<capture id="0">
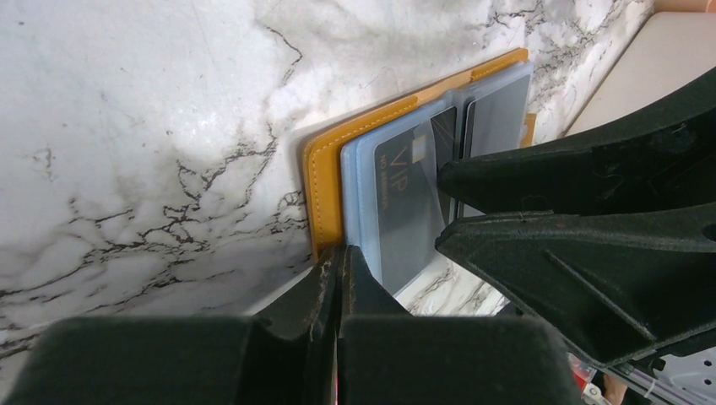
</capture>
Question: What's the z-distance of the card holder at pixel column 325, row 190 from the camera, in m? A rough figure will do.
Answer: 0.13 m

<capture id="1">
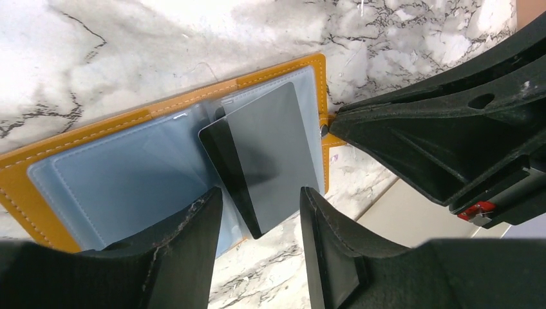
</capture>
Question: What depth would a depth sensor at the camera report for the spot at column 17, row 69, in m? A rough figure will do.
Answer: 0.09 m

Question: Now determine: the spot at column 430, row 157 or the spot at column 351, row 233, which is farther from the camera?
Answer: the spot at column 430, row 157

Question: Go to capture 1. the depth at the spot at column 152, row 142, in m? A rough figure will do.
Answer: 0.12 m

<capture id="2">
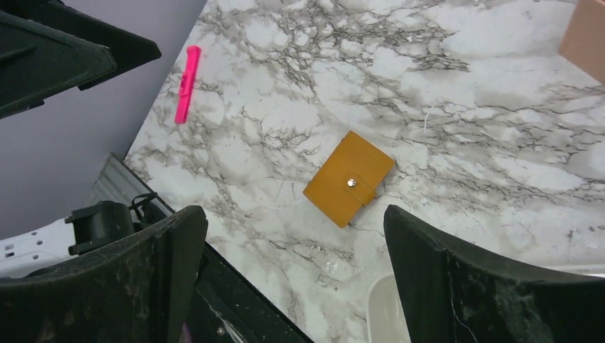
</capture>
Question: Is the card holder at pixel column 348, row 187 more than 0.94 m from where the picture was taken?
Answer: no

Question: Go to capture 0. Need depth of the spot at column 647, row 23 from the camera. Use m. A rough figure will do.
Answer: 0.36 m

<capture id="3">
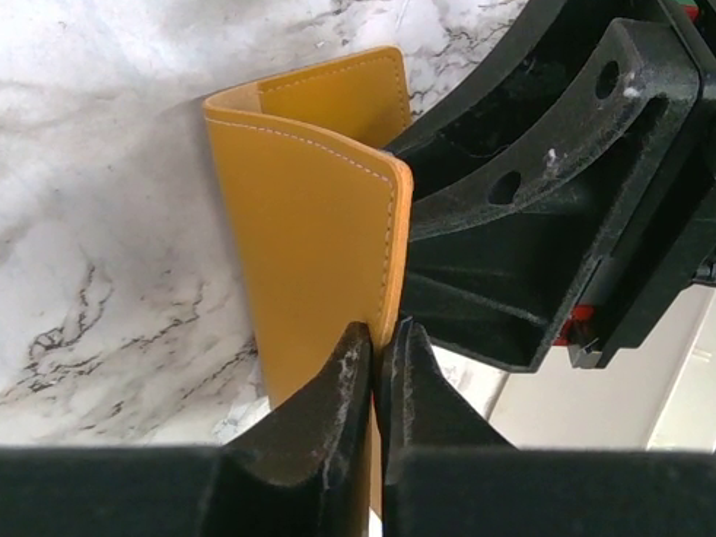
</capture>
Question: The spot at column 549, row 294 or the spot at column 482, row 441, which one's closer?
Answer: the spot at column 482, row 441

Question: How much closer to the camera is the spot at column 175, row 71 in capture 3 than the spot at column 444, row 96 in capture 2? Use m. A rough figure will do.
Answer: 0.20 m

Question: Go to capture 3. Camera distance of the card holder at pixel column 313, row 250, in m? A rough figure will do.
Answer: 0.15 m

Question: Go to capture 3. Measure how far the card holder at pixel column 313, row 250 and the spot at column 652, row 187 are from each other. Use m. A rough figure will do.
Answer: 0.08 m

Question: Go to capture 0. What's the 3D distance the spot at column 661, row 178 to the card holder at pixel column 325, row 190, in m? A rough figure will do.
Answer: 0.14 m

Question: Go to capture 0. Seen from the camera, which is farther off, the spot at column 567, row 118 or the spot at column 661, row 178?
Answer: the spot at column 567, row 118

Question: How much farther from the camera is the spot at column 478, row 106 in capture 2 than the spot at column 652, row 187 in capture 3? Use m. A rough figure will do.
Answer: 0.22 m

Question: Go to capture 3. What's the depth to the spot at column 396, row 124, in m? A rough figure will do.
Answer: 0.22 m

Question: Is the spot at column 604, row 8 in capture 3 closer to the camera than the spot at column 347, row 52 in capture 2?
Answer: yes

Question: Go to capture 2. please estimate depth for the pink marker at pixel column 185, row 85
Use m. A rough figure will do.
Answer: 0.60 m

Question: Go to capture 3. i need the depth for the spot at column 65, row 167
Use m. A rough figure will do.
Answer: 0.16 m

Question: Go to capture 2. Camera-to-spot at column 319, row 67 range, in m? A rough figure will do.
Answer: 0.47 m

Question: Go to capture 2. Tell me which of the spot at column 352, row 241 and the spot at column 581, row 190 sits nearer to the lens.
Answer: the spot at column 581, row 190

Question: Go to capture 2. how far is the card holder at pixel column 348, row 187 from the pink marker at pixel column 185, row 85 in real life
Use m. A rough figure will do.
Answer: 0.41 m

